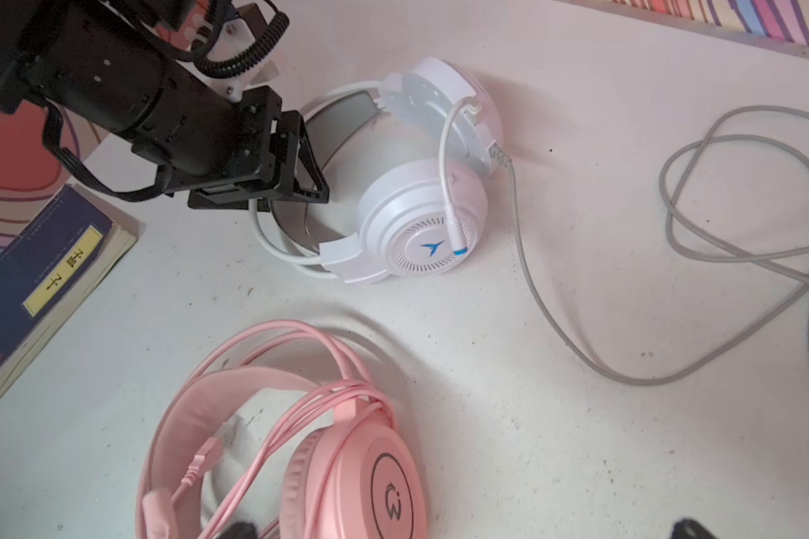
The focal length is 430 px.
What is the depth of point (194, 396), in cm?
31.2
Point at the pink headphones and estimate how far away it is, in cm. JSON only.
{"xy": [365, 501], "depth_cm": 22.0}
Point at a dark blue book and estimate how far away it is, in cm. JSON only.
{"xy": [28, 290], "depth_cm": 41.9}
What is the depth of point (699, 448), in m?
0.280
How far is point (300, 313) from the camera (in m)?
0.371
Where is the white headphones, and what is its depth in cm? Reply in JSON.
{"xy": [426, 204], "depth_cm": 27.8}
